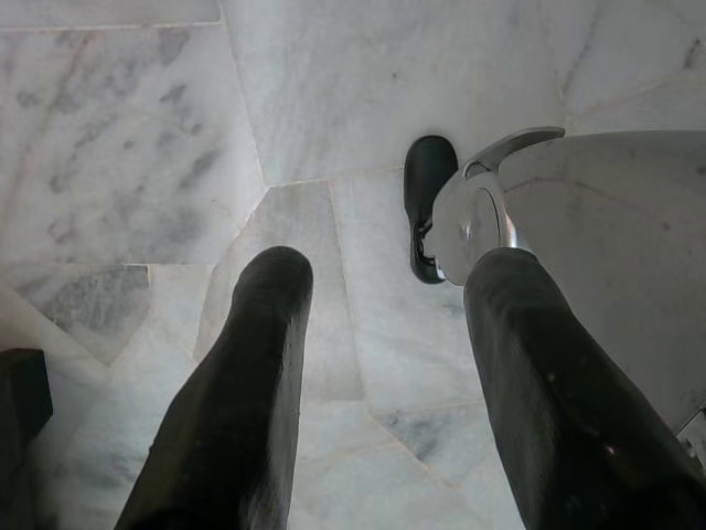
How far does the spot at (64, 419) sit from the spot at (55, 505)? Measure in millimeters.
181 millimeters

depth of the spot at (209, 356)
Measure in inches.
2.7 inches

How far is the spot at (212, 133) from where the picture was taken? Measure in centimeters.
56.5 centimeters

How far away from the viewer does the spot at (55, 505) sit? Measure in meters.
0.740 meters

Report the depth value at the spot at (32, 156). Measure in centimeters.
58.0 centimeters

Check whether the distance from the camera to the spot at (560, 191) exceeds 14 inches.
No

